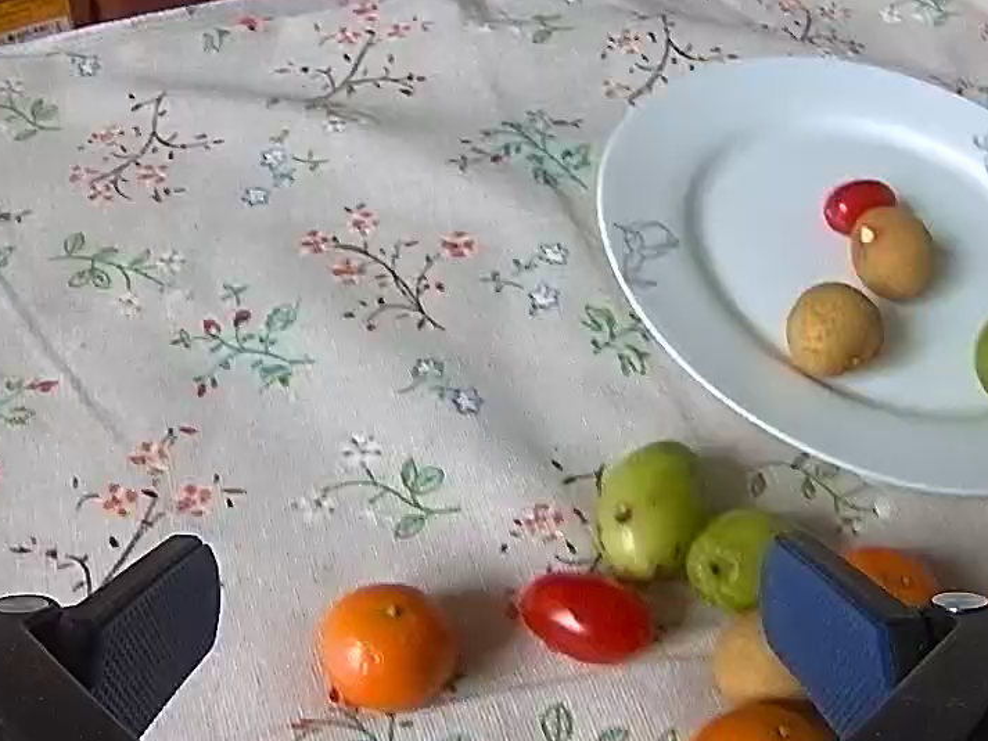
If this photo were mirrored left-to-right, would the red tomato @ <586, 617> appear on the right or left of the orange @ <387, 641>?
left
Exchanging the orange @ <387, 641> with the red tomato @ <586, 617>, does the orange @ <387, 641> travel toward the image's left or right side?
right
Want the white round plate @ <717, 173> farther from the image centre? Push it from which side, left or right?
left
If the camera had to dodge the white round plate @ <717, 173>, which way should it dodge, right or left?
left
